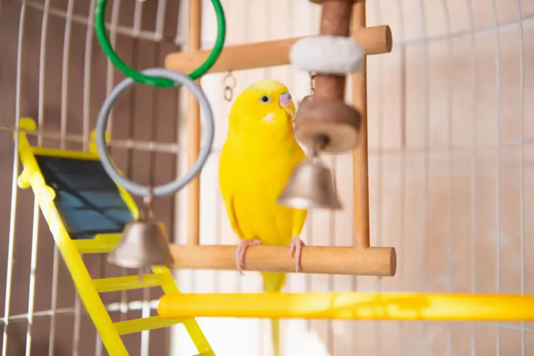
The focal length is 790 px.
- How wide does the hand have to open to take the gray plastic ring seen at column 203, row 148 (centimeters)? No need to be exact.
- 6 centimeters
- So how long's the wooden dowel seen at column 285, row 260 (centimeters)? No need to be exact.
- 14 centimeters
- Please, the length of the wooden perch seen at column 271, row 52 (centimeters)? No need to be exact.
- 15 centimeters
